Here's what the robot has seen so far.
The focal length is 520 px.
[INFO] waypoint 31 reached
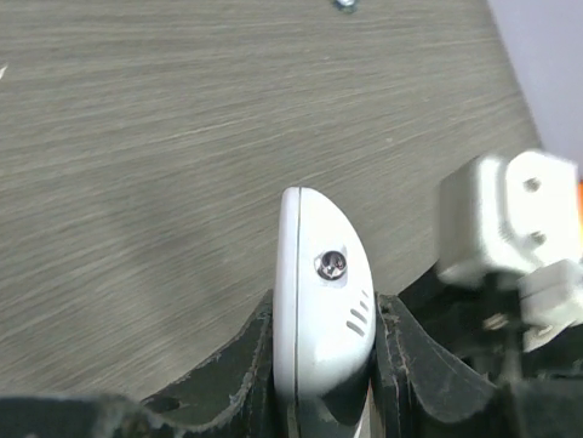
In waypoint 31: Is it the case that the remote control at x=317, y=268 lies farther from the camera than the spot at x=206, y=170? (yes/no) No
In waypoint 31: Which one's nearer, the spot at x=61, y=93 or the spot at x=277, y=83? The spot at x=61, y=93
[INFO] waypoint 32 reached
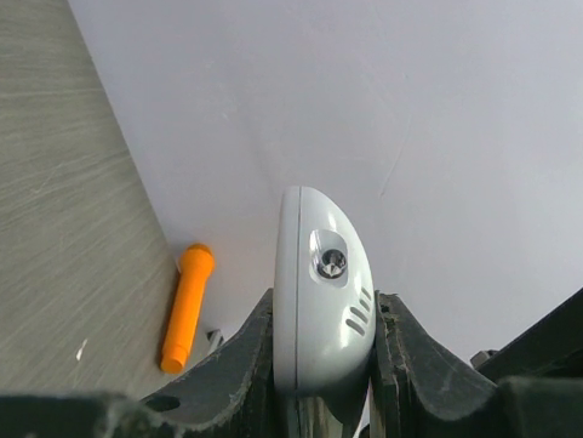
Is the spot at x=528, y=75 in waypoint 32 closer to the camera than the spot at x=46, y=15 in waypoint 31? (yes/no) No
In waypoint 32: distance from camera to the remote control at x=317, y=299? 9.6 cm
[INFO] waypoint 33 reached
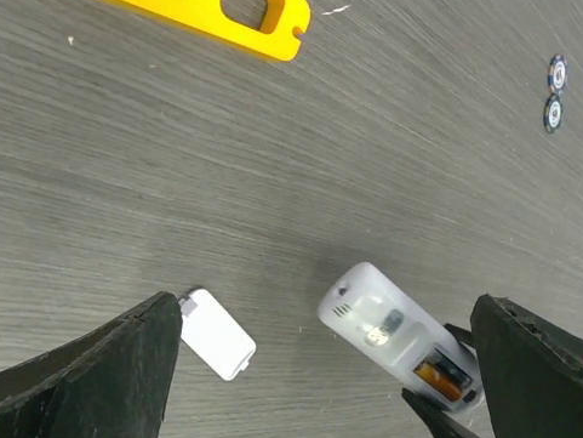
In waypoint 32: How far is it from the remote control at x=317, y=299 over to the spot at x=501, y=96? 70.0 cm
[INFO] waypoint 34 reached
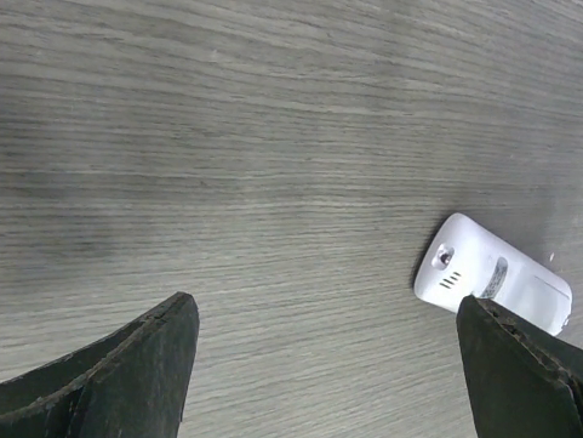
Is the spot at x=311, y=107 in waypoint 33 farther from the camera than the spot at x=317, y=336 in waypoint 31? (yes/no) Yes
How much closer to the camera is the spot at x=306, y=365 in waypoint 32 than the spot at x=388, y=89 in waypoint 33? 27.3 cm
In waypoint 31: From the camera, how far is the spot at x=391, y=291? 41.4 cm
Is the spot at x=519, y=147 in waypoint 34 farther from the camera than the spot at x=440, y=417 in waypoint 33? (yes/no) No
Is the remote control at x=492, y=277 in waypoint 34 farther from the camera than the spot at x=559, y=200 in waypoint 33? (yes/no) No
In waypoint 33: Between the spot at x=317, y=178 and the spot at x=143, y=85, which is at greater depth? The spot at x=317, y=178
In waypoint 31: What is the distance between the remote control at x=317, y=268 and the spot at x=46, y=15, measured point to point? 26.1 cm
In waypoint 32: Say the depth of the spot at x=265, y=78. 72.3 cm
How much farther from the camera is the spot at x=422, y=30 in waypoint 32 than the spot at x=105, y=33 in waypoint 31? 38.1 cm
